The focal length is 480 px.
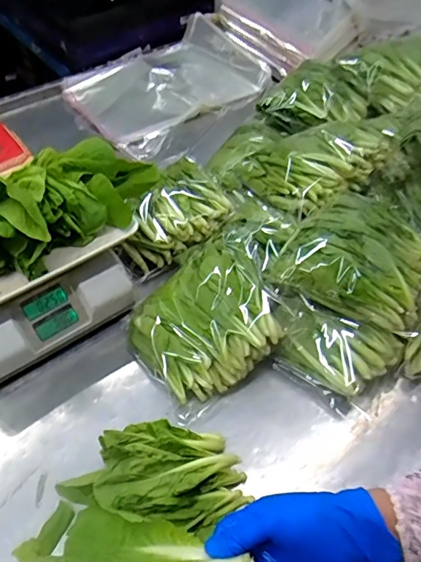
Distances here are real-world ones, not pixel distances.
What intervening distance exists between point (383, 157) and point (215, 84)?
553 millimetres

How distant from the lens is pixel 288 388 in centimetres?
62.2

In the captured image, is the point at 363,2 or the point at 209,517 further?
the point at 363,2

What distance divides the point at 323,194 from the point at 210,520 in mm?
474

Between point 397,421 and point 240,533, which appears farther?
point 397,421

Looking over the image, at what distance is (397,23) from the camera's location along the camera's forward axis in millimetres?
1169

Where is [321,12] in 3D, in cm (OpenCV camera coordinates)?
(27.6, -66.1, 126.1)

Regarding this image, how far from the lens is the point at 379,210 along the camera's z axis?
660mm

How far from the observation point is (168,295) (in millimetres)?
631

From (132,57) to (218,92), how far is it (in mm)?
232

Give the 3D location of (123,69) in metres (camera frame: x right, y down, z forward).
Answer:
(-0.204, -0.488, 1.169)

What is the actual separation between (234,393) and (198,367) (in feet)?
0.215

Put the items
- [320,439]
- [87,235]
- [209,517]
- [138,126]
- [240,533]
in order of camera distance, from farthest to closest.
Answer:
[138,126]
[87,235]
[320,439]
[209,517]
[240,533]

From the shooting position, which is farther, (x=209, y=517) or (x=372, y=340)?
(x=372, y=340)

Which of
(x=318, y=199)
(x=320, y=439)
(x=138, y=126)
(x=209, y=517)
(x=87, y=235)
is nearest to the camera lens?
(x=209, y=517)

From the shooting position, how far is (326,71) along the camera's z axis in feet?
3.049

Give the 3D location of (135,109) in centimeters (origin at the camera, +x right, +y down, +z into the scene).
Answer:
(-16.5, -36.8, 108.2)

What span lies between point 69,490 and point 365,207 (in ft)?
1.687

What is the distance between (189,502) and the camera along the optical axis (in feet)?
1.577

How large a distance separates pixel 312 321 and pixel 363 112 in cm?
50.3

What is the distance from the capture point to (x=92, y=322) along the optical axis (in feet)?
2.143

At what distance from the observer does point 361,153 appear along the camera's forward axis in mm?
727

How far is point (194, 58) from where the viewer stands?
120.2 centimetres
